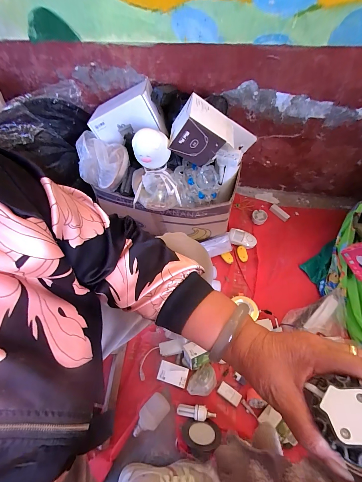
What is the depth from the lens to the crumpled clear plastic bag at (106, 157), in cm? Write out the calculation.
Edges: (75, 145), (128, 168)
True size parallel to the image plane ≈ 16.0 cm
Size in pixels = √((128 − 75)² + (168 − 145)²) = 58 px
Focal length ≈ 230 px
Depth = focal length × true size ÷ size in pixels = 230 × 16.0 ÷ 58 = 63.4 cm
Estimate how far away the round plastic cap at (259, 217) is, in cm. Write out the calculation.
Edges: (251, 217), (267, 217)
True size parallel to the image plane ≈ 6.5 cm
Size in pixels = 267 − 251 = 16 px
Depth = focal length × true size ÷ size in pixels = 230 × 6.5 ÷ 16 = 93.4 cm
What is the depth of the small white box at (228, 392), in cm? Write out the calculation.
Edges: (219, 386), (240, 402)
True size parallel to the image plane ≈ 7.4 cm
Size in pixels = √((240 − 219)² + (402 − 386)²) = 26 px
Depth = focal length × true size ÷ size in pixels = 230 × 7.4 ÷ 26 = 65.5 cm
